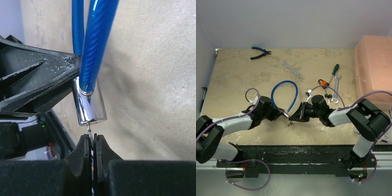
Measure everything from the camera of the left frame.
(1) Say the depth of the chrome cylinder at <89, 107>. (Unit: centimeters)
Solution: ~14.1cm
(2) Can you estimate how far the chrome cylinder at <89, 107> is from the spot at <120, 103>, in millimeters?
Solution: ~49mm
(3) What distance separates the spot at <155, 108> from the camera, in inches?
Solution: ~5.5in
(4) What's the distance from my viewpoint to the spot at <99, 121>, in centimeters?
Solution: ~14.6cm
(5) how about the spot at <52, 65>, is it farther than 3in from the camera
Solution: yep
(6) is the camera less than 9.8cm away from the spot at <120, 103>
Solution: nope
